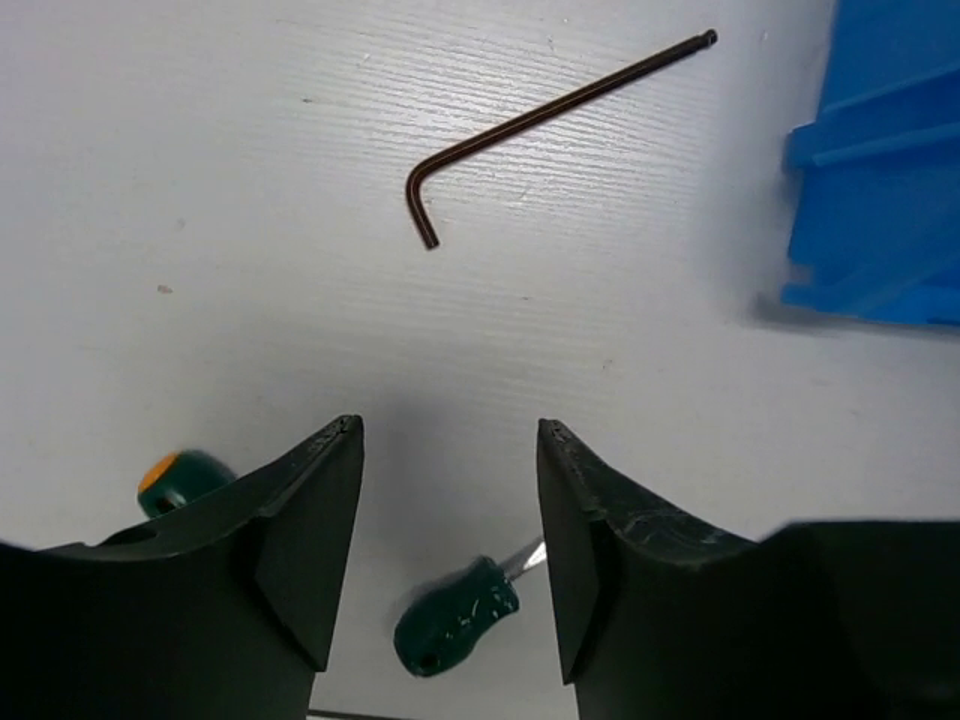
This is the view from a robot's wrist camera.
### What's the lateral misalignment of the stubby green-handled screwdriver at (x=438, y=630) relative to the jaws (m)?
0.008 meters to the left, roughly.

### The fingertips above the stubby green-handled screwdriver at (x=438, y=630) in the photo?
Yes.

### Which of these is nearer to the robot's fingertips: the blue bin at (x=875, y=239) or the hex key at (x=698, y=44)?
It would be the blue bin.

